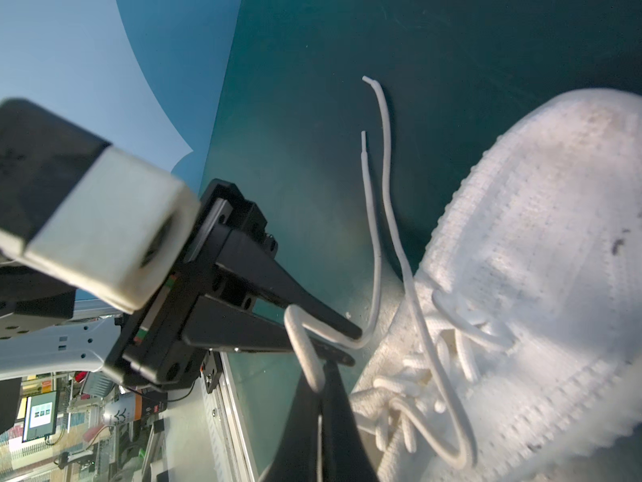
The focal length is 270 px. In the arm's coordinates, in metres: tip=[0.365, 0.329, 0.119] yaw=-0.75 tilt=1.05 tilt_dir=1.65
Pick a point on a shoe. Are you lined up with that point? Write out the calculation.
Shoe: pixel (556, 276)
Where the gripper would land if lowered vertically: (397, 349)
Gap right in the picture ≈ 0.055 m
Gap up in the picture ≈ 0.031 m
Picture right, in the arm's axes = (cos(yaw), sin(yaw)) = (cos(-0.75), sin(-0.75)) = (0.732, -0.682)
Picture up, in the arm's axes = (-sin(yaw), cos(yaw)) = (0.682, 0.732)
Move = gap right × picture right + gap up × picture up = 0.055 × (0.732, -0.682) + 0.031 × (0.682, 0.732) = (0.061, -0.015) m
Goal = tip + move = (0.365, 0.329) + (0.061, -0.015) = (0.426, 0.314) m
Distance to move = √(0.061² + (-0.015)²) = 0.063 m
Lined up (within 0.02 m)? 0.063 ≥ 0.02, so no
